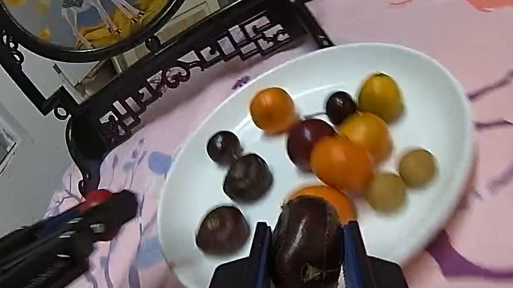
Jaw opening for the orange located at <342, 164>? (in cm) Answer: 3.9 centimeters
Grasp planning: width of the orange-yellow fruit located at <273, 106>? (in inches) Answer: 1.5 inches
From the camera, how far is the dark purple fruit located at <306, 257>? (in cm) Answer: 11.0 centimeters
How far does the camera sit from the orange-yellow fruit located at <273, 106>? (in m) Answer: 0.312 meters
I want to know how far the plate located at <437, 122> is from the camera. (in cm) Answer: 25.0 centimeters
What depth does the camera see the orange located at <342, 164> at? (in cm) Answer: 21.4 centimeters
